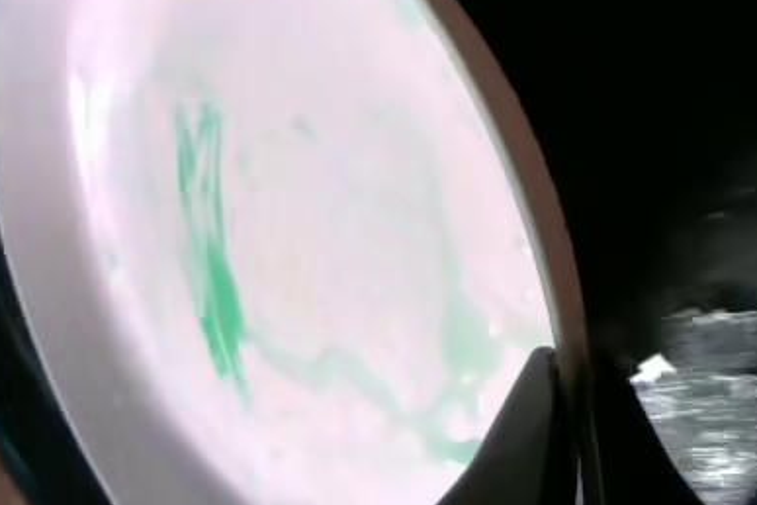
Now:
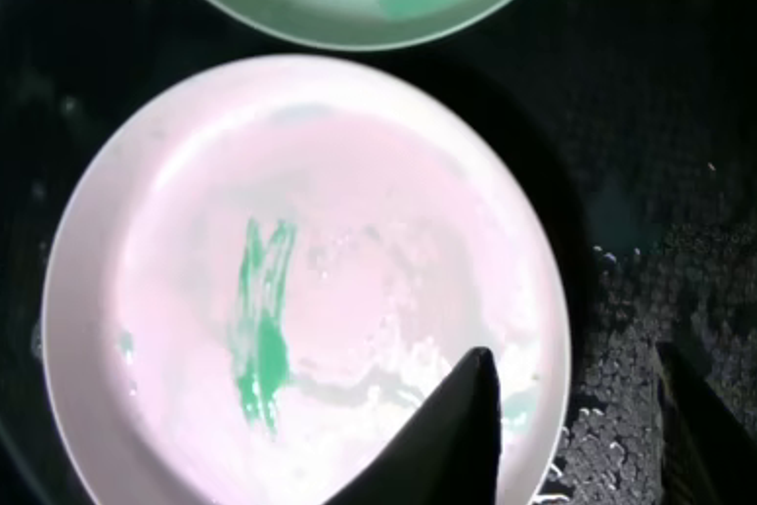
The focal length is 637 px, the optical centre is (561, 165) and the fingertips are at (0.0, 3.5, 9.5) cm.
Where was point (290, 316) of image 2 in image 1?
[234, 246]
